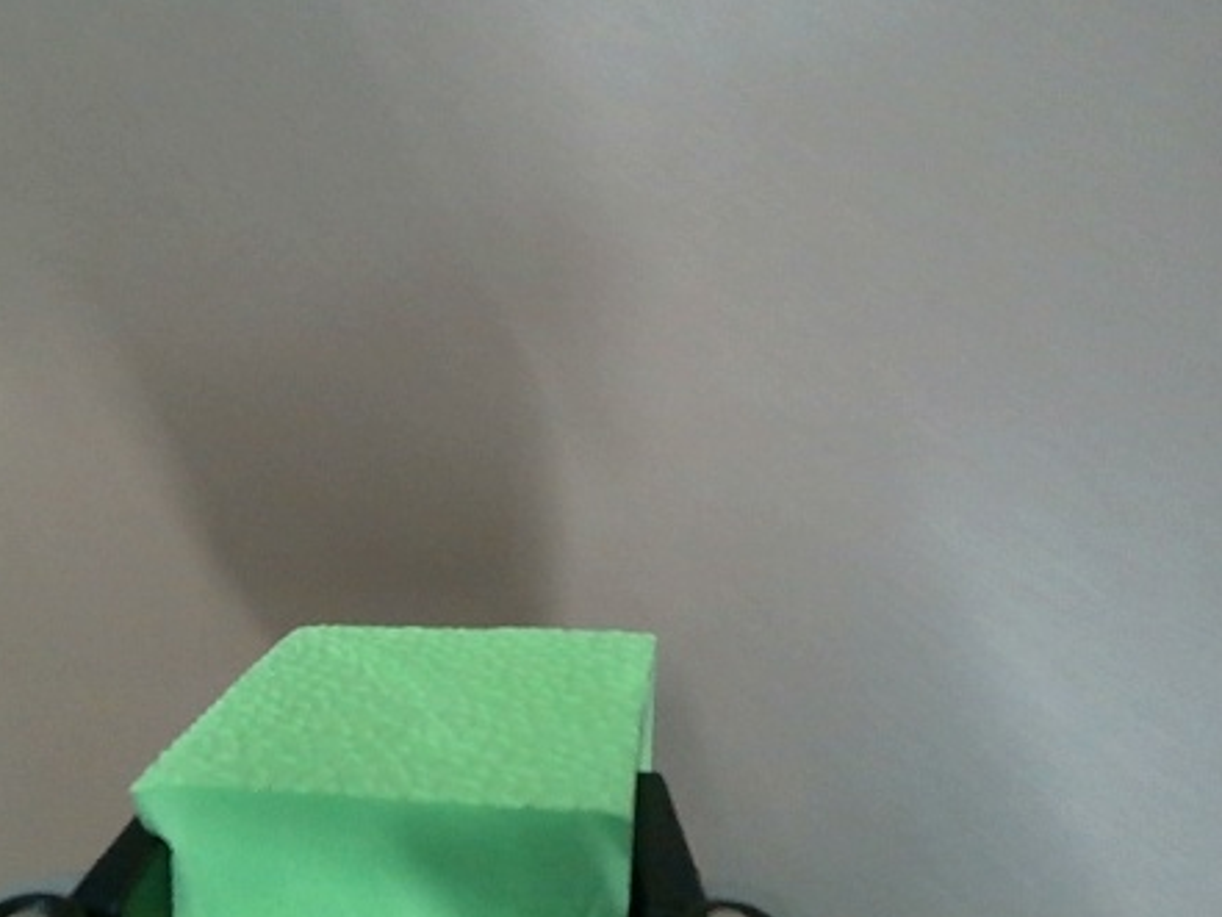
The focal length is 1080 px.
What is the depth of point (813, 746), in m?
0.234
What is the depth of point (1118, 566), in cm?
21.4
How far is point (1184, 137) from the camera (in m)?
0.196
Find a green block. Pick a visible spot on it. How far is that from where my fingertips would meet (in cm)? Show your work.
Where the fingertips would meet: pixel (415, 855), depth ~ 16.4 cm
Green block: pixel (397, 813), depth ~ 12.0 cm
Forward = object depth - fingertip depth = 12.0 - 16.4 = -4.4 cm
Right of the fingertips ~ 0.1 cm
Down from the fingertips ~ -2.2 cm
Total distance = sqrt(forward**2 + right**2 + down**2) = sqrt((-4.4)**2 + 0.1**2 + (-2.2)**2) = 4.9 cm
